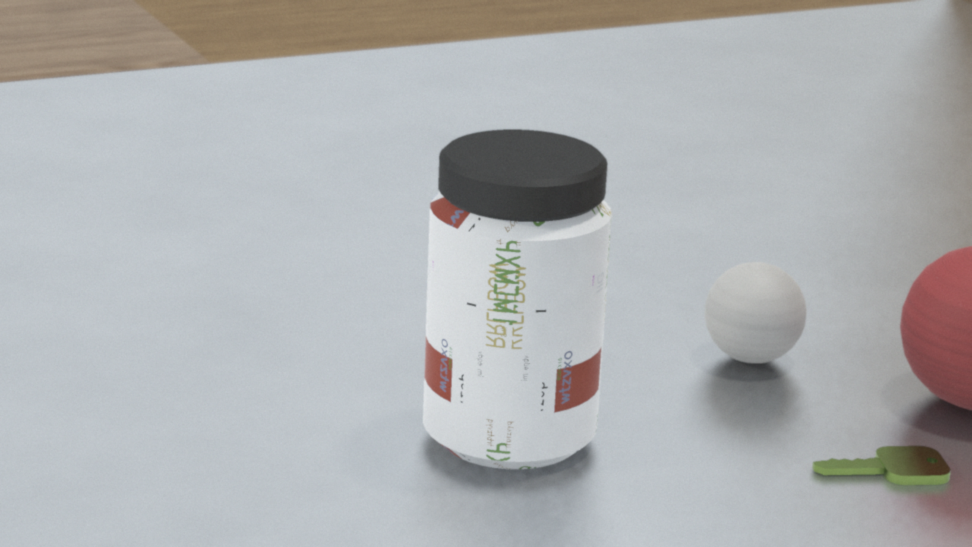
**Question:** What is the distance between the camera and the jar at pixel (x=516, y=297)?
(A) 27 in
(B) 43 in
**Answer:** (A)

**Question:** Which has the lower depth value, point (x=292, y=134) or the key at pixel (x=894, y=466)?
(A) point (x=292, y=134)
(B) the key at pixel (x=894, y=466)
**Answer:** (B)

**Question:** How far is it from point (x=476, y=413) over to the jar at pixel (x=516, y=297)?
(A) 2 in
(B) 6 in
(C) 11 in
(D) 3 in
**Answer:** (A)

